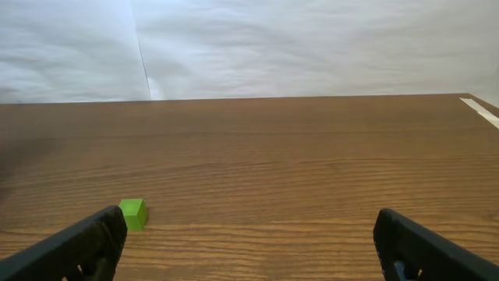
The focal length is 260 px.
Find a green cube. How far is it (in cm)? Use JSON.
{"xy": [132, 206], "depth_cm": 30.4}
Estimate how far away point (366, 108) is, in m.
0.583
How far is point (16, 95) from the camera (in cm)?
62.6
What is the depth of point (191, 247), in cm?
28.3
